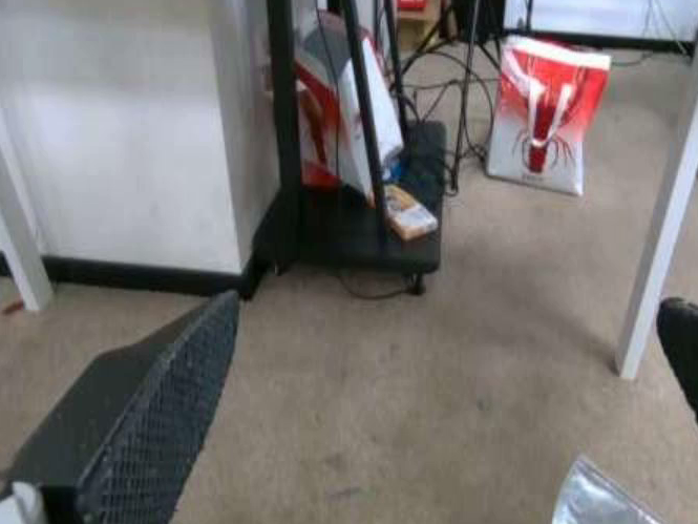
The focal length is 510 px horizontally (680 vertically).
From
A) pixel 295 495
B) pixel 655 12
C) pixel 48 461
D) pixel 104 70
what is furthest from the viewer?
pixel 655 12

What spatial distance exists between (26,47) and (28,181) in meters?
0.217

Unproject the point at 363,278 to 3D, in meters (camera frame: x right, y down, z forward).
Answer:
(0.037, 0.030, 1.191)

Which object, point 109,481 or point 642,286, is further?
point 642,286

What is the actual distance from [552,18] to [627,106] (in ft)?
2.776

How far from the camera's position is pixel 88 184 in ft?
3.599

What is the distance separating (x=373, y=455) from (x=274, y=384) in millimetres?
226

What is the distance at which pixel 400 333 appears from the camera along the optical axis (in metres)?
1.057

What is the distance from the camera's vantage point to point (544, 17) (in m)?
2.712

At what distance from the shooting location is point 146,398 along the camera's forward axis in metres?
0.080

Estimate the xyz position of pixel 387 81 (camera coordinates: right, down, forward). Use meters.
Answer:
(0.096, -0.322, 1.230)

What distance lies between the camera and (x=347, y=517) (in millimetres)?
763

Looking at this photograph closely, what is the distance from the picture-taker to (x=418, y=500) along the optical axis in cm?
77.8

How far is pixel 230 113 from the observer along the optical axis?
1027mm

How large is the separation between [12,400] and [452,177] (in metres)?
1.106

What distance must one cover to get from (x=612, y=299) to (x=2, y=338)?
1.294 m

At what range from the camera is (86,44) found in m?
0.979

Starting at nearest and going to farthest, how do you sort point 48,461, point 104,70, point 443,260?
point 48,461, point 104,70, point 443,260

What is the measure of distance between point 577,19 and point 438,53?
2.823ft

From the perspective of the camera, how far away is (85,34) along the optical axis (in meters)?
0.970

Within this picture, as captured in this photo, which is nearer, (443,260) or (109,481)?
(109,481)

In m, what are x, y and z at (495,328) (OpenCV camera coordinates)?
(0.314, 0.106, 1.062)

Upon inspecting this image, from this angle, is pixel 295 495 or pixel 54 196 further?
pixel 54 196
